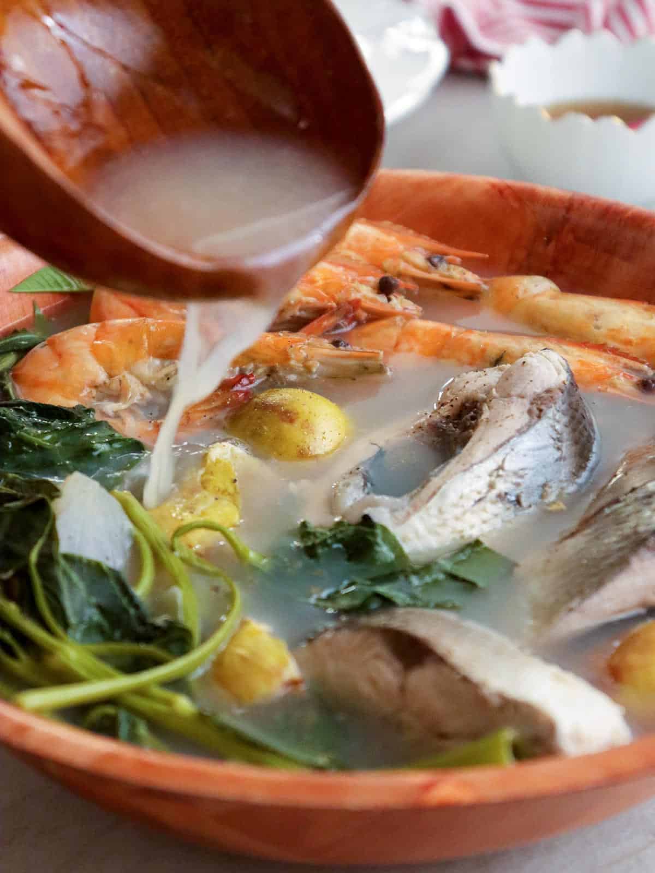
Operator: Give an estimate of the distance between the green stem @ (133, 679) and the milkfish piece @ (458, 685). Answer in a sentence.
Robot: Between the green stem @ (133, 679) and the milkfish piece @ (458, 685), the distance is 69mm.
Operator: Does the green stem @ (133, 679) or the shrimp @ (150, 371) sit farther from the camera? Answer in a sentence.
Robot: Between the green stem @ (133, 679) and the shrimp @ (150, 371), the greater distance from the camera belongs to the shrimp.
